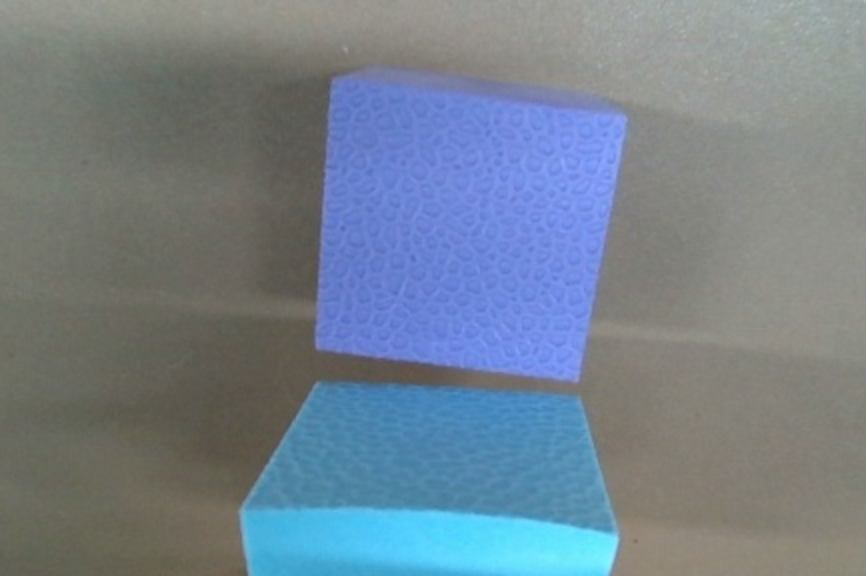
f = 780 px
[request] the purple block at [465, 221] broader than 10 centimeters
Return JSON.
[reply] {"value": false}
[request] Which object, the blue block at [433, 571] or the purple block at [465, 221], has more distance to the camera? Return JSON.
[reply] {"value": "purple block"}
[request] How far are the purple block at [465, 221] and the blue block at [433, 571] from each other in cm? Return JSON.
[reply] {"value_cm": 7.1}
